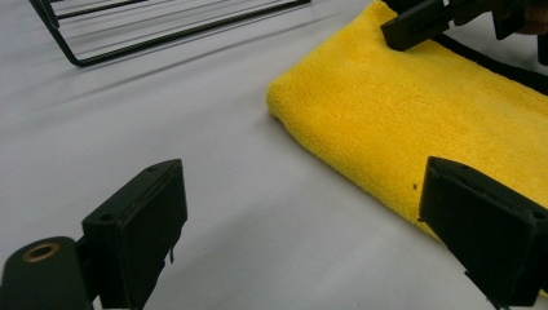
For my depth test, please say which of the surface at (x=263, y=89) and the surface at (x=32, y=225) is the farther object.
The surface at (x=263, y=89), I'd say.
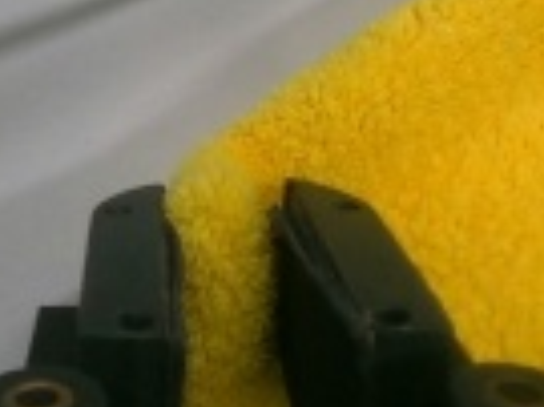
For my depth test, please say which of the surface at (x=388, y=400) and the surface at (x=90, y=50) is the farther object.
The surface at (x=90, y=50), I'd say.
